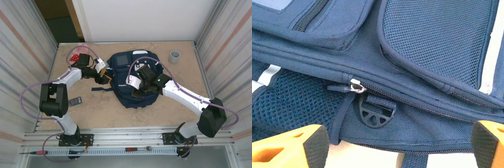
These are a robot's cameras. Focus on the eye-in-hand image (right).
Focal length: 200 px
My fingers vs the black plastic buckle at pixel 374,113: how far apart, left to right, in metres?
0.018 left

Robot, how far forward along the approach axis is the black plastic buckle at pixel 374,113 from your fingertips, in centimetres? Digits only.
5.0

